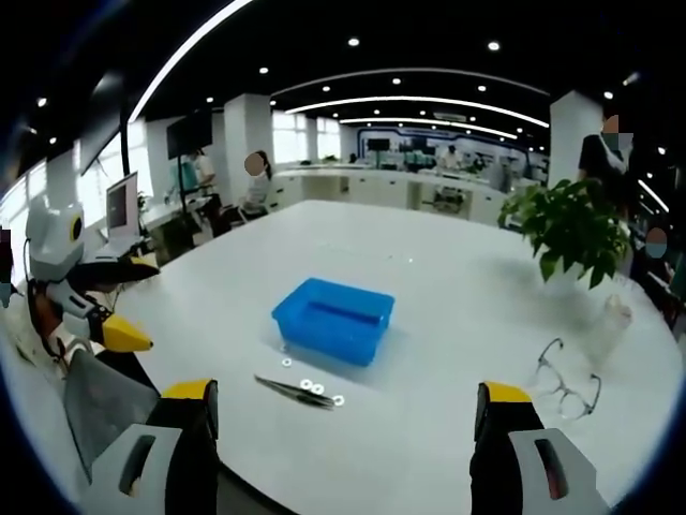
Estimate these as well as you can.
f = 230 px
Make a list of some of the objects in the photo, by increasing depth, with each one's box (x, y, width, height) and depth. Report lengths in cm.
- metal tweezers: [254, 374, 80, 35], 27.0 cm
- blue plastic bin: [272, 278, 122, 88], 38.6 cm
- computer monitor: [166, 111, 46, 49], 125.1 cm
- computer monitor: [412, 137, 16, 13], 482.6 cm
- computer monitor: [368, 138, 22, 13], 484.4 cm

